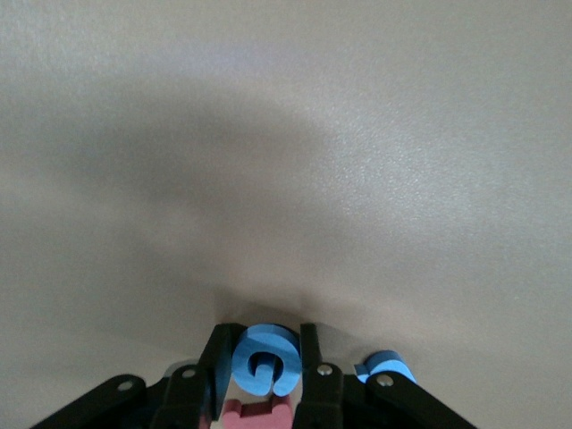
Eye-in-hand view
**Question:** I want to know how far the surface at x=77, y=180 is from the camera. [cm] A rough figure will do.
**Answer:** About 14 centimetres

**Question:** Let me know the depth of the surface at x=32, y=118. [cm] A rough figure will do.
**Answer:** About 14 centimetres

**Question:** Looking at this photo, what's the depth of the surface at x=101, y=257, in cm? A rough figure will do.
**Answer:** About 15 centimetres

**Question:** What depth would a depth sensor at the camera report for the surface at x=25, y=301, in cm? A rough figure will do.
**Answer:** About 15 centimetres

